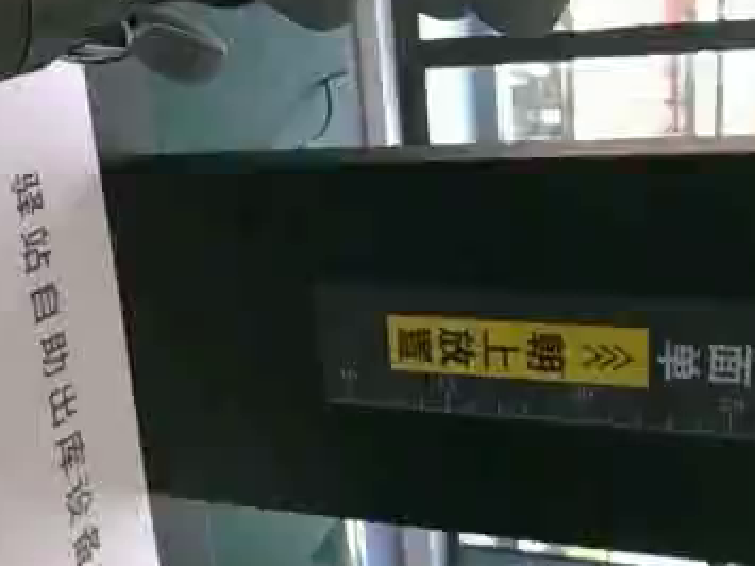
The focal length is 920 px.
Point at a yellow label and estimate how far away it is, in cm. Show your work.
Pixel: (513, 350)
Endpoints: (388, 341), (647, 358)
Span in the image = √((647 - 388)² + (358 - 341)²) = 260 px
True span ≈ 7.9 cm
Distance from the camera = focal length · true span / span in the image = 920 · 7.9 / 260 = 28.0 cm
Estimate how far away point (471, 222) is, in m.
0.274
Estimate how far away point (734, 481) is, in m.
0.263
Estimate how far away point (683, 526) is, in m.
0.273
